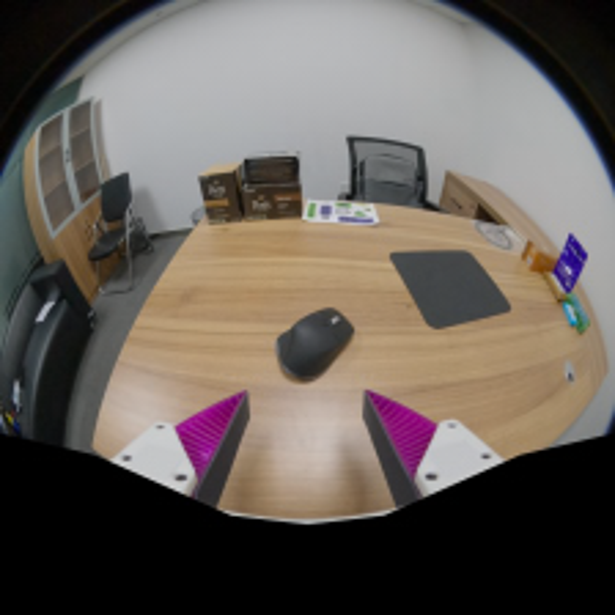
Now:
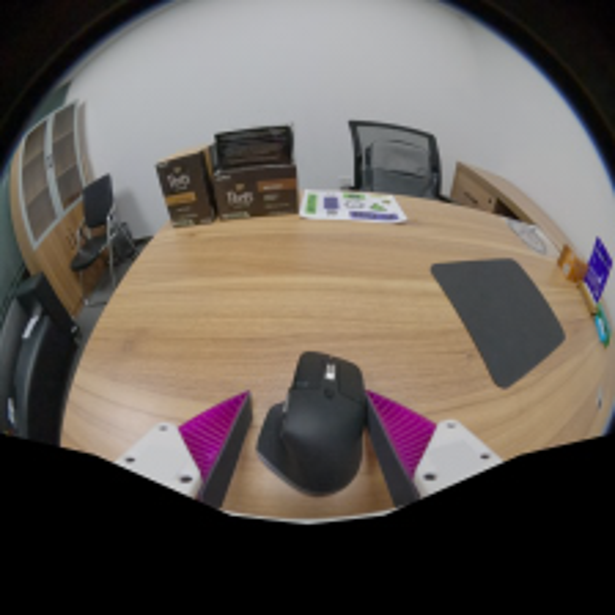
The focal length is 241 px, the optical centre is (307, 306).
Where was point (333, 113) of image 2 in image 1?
[336, 126]
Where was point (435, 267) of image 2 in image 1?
[393, 255]
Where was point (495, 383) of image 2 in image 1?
[427, 324]
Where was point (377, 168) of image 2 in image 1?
[369, 179]
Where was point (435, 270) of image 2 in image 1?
[393, 257]
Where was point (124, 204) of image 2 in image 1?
[140, 201]
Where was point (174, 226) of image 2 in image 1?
[210, 223]
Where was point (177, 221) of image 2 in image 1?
[212, 219]
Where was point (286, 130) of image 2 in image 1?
[294, 159]
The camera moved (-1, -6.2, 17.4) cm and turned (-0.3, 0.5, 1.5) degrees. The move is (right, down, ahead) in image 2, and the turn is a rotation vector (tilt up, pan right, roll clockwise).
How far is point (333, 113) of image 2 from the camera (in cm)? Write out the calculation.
In image 1: (336, 126)
Lens distortion: too large to triangulate
Depth by eye ≈ 112.8 cm
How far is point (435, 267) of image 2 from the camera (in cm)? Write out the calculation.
In image 1: (393, 255)
Lens distortion: too large to triangulate
Depth by eye ≈ 31.3 cm
